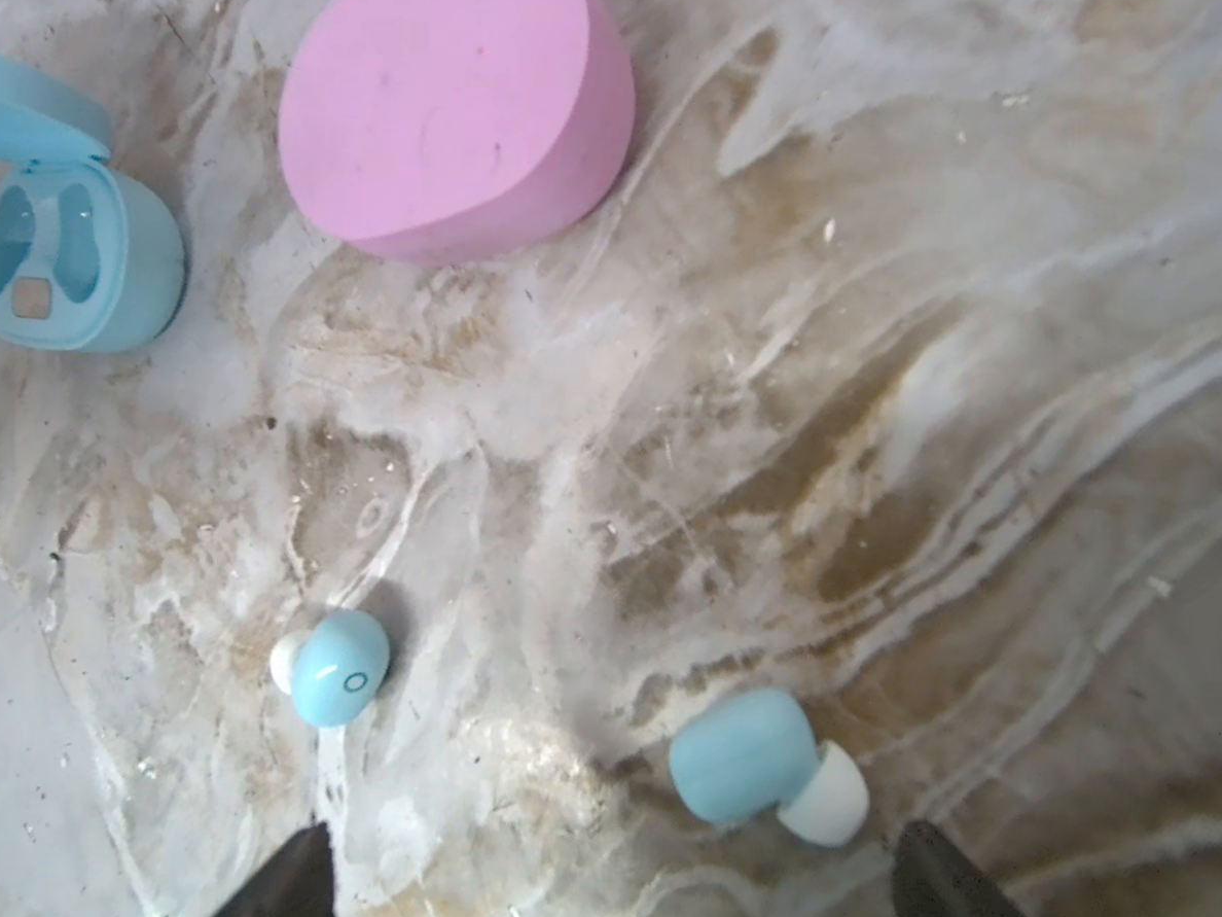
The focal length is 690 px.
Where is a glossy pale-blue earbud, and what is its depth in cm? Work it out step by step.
Pixel: (331, 669)
Edges: (290, 693), (388, 642)
Size in the image = sqrt((388 - 290)^2 + (693 - 642)^2) = 110 px
Actual size ≈ 2.0 cm
Distance from the camera = focal length * actual size / size in the image = 690 * 2.0 / 110 = 12.5 cm
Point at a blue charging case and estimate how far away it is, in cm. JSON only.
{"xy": [77, 257], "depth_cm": 15.7}
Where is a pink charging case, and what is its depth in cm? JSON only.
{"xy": [461, 91], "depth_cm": 10.0}
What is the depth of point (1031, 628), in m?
0.093
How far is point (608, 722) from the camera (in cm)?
11.8
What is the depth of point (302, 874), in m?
0.085
